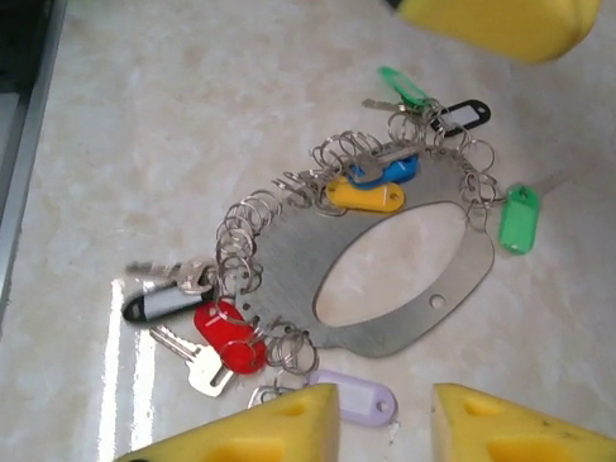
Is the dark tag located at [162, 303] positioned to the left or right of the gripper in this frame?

left

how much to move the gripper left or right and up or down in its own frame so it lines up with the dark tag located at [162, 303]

12.1 cm to the left / 8.6 cm down

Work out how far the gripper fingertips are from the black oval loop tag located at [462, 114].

approx. 29.2 cm

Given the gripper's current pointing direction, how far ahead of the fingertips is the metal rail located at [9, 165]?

approx. 23.1 cm

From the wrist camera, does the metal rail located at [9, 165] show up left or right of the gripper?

left

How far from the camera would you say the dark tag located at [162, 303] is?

approx. 27.1 cm

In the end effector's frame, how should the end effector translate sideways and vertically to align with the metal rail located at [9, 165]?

23.9 cm to the left / 3.3 cm down

